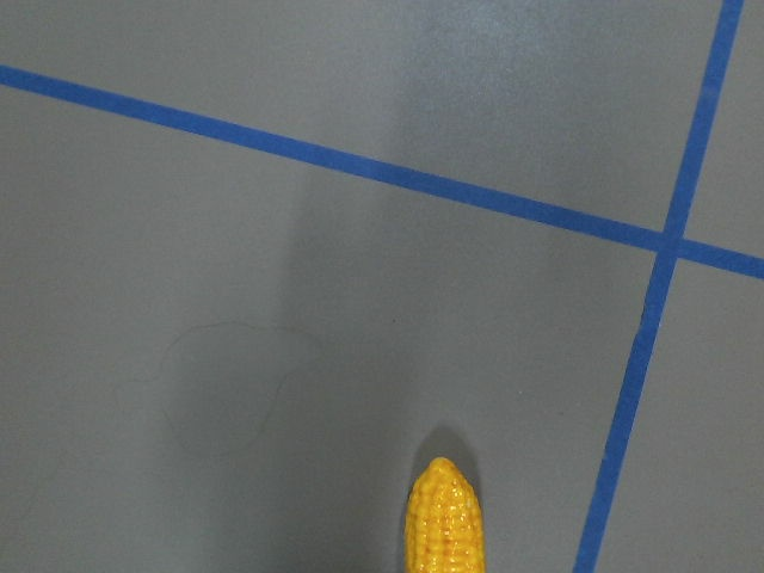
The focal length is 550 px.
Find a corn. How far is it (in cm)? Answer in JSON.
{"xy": [444, 519], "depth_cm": 24.1}
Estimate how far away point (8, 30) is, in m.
0.283
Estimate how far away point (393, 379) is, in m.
0.276
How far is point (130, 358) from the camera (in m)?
0.280
